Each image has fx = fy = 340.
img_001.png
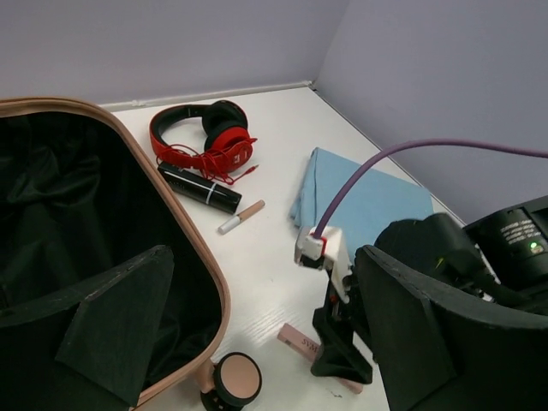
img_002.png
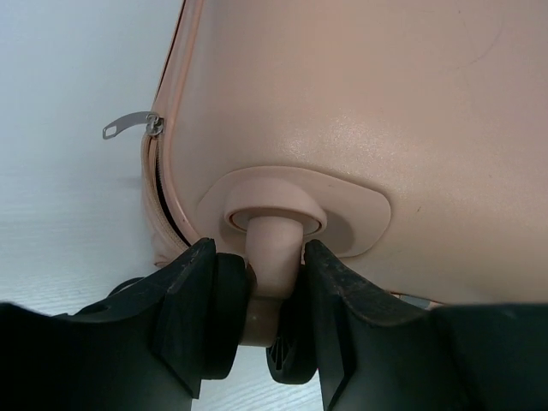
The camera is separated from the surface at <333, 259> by 5 in.
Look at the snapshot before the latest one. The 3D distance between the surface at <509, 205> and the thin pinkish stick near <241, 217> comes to 24 in.
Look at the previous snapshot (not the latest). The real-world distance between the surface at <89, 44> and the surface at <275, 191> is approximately 16 in.
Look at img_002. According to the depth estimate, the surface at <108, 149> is 12 in from the camera.
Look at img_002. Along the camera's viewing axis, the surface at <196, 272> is 4 in out.
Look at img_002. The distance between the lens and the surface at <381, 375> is 2 in.
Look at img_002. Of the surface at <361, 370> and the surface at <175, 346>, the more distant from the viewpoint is the surface at <175, 346>.
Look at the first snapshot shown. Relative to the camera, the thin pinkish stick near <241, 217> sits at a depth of 22 in.
